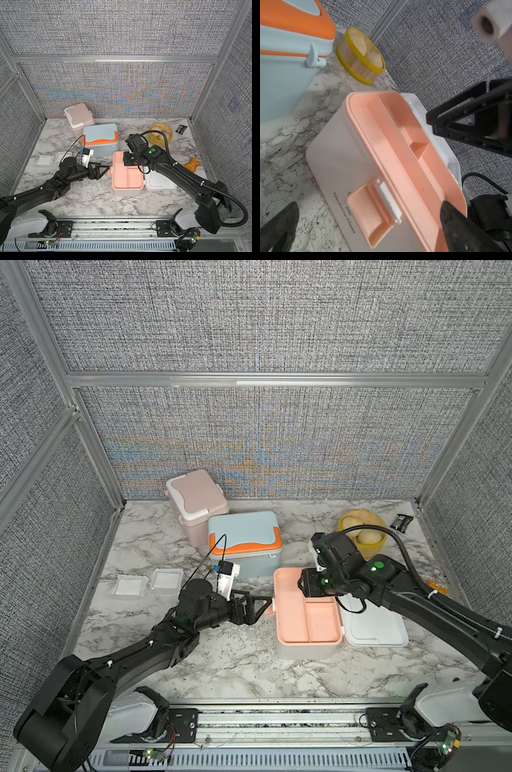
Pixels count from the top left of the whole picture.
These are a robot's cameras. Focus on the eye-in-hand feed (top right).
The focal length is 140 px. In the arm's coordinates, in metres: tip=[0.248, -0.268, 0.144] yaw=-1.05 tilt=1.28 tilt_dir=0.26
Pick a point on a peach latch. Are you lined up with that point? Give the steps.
Peach latch: pixel (370, 209)
Where the gripper would land, going straight down: (296, 230)
Error right in the picture ≈ 0.020 m
Error up in the picture ≈ 0.005 m
Picture right, in the arm's axes = (cos(yaw), sin(yaw)) = (cos(-1.05), sin(-1.05)) = (0.498, -0.867)
Picture up, in the arm's axes = (-sin(yaw), cos(yaw)) = (0.867, 0.498)
Move = error right × picture right + error up × picture up = 0.020 × (0.498, -0.867) + 0.005 × (0.867, 0.498) = (0.014, -0.015) m
Goal = tip + move = (0.248, -0.268) + (0.014, -0.015) = (0.262, -0.283) m
Distance to move = √(0.014² + (-0.015)²) = 0.021 m
Lined up (within 0.02 m)? 0.021 ≥ 0.02, so no
